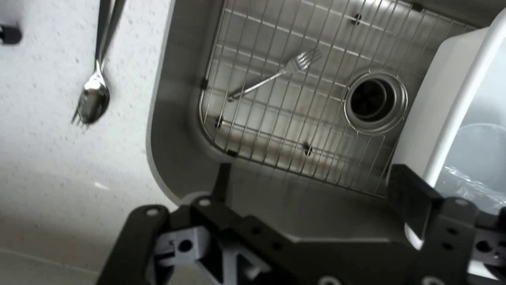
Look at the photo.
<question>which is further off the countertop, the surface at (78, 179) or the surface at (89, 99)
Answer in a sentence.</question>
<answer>The surface at (89, 99) is higher.</answer>
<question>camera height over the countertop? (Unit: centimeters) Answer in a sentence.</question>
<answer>It's 34.0 centimetres up.</answer>
